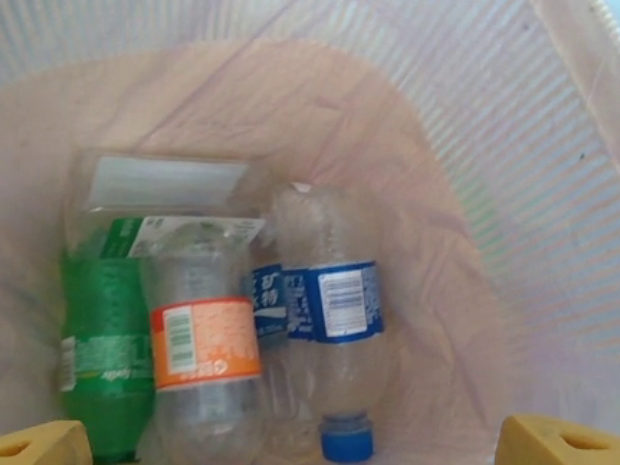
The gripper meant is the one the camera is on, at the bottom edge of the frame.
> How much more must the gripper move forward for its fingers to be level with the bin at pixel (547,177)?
It's 14.0 centimetres.
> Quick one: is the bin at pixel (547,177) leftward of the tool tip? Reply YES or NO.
NO
